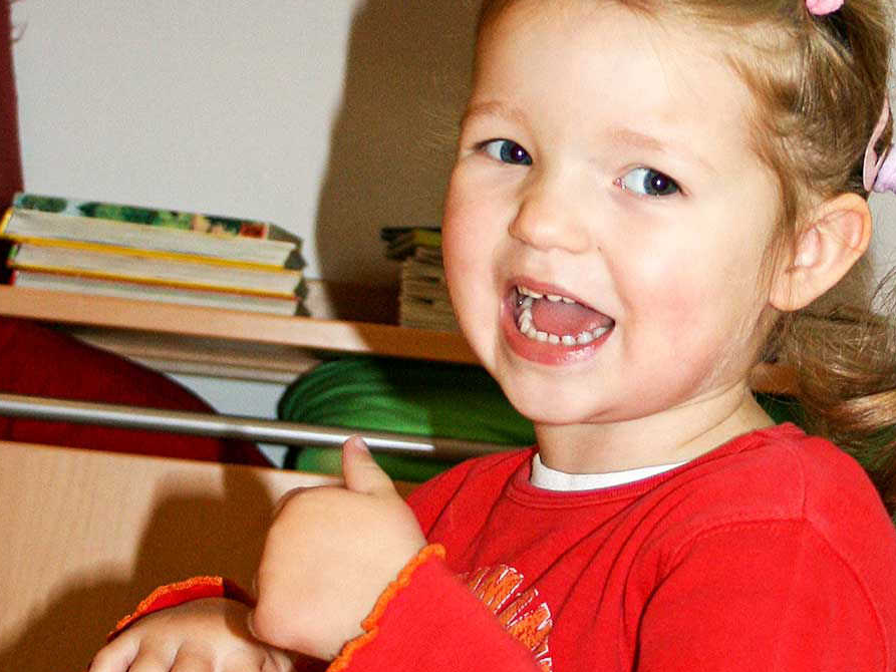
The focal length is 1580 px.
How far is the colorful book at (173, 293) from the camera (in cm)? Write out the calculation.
Endpoints: (11, 278), (300, 307)
Physical span ~ 22.8 cm
Apparent span = sqrt((300 - 11)**2 + (307 - 278)**2) = 290 px
Depth = focal length * physical span / apparent span = 1580 * 22.8 / 290 = 124.2 cm
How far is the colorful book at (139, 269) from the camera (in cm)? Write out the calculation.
Endpoints: (9, 253), (301, 286)
Physical span ~ 23.1 cm
Apparent span = sqrt((301 - 9)**2 + (286 - 253)**2) = 294 px
Depth = focal length * physical span / apparent span = 1580 * 23.1 / 294 = 124.1 cm
